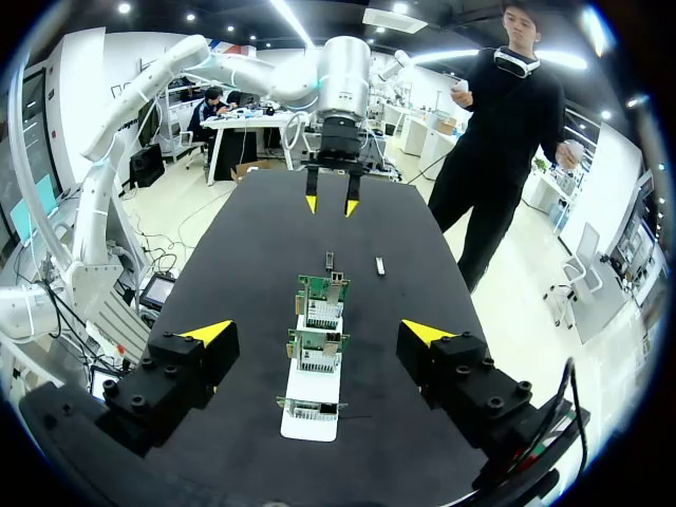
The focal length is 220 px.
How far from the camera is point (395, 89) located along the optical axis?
6.214ft

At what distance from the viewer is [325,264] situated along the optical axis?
1.614 ft

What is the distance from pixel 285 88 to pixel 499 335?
178.7 centimetres

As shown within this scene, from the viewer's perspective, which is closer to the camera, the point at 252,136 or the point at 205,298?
the point at 205,298

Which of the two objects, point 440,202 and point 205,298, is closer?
point 205,298

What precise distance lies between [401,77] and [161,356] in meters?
2.63

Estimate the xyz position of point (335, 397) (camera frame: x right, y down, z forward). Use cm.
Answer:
(1.5, 22.7, 27.9)

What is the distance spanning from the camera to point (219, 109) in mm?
2217

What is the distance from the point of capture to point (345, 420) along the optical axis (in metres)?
0.25

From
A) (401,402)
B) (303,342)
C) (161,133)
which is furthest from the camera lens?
(161,133)

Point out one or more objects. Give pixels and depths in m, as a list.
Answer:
- cards [319,340]: 0.222 m

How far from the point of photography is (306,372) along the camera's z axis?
12.02 inches

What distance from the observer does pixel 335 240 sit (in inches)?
21.72

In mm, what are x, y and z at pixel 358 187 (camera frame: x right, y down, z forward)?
(66, -117, 430)

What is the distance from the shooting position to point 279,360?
1.063 ft

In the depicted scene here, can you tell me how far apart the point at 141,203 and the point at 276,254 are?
270.5 cm

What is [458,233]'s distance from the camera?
6.433ft

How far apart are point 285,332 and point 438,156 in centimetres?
317.8
